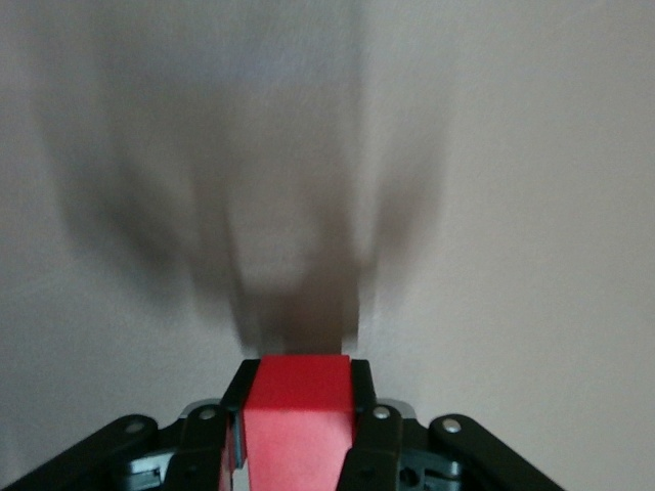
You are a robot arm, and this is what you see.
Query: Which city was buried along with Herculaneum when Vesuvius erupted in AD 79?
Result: Pompeii
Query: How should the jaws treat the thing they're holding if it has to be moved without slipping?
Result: Keep a steady, even squeeze on both sides and move it slowly.
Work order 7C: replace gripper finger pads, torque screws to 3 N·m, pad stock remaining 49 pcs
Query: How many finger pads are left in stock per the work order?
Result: 49 pcs
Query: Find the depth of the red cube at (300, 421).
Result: 118 millimetres
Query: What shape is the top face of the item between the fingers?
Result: Roughly rectangular
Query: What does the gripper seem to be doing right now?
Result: It seems to be holding a red block between its fingers over a plain pale surface.
